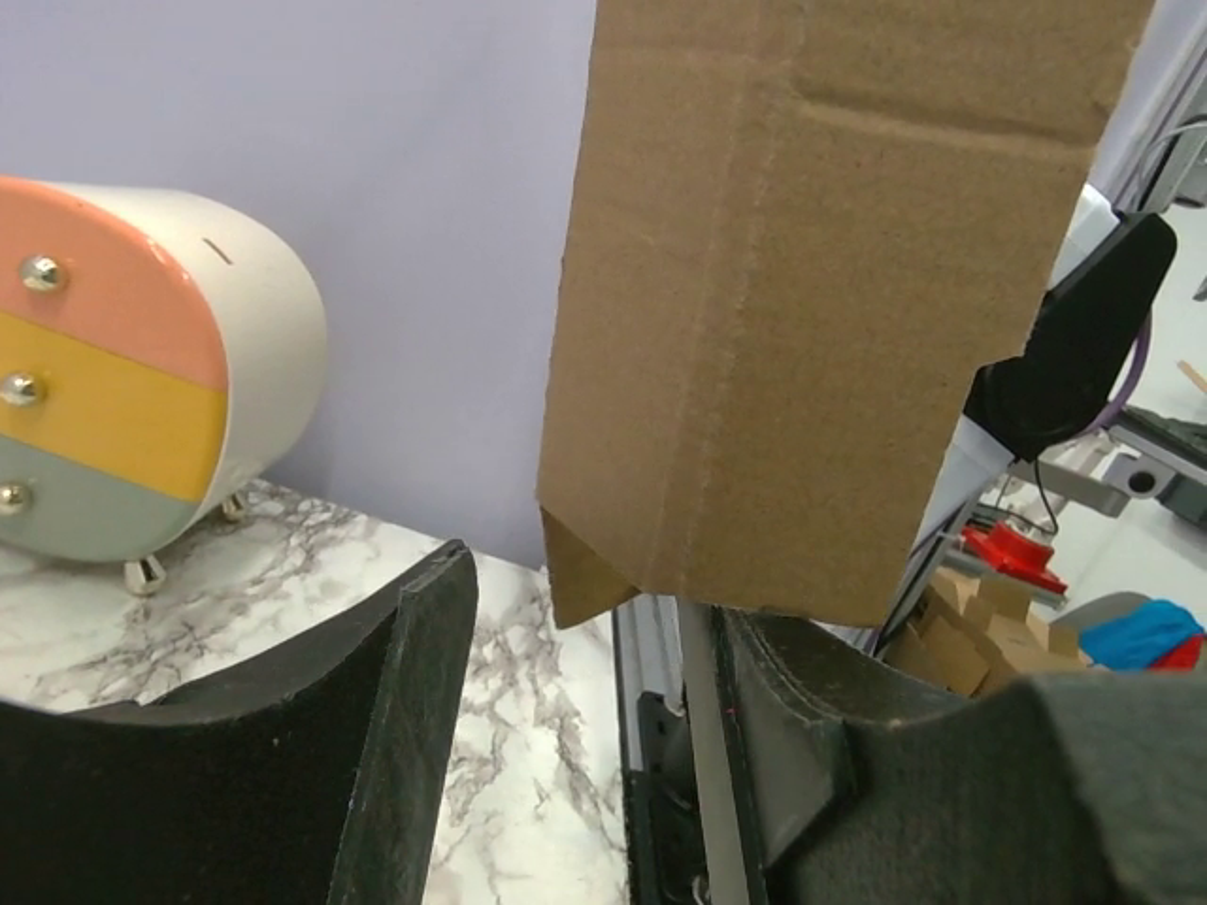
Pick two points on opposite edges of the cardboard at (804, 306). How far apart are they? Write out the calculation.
Physical size ≈ 6.1 cm
Edges: (562, 275), (1024, 335)
Size in the image = √((1024 - 562)² + (335 - 275)²) = 466 px
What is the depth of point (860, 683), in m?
0.076
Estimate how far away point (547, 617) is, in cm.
69.3
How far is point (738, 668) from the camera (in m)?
0.086
